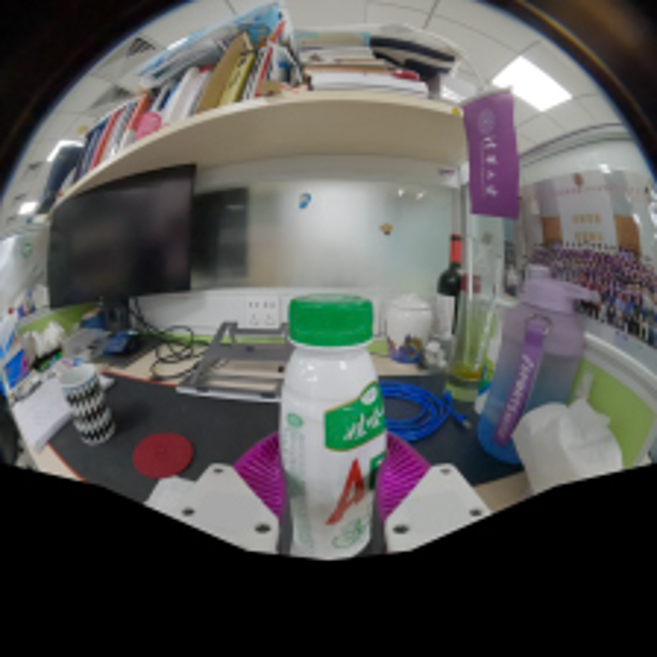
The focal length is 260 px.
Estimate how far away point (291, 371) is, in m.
0.102
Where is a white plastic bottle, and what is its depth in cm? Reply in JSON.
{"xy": [332, 438], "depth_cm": 9.4}
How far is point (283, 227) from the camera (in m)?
0.571
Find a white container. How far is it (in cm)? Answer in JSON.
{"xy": [409, 321], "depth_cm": 48.0}
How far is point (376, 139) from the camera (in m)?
0.408
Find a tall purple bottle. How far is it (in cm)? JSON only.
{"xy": [541, 350], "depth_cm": 17.7}
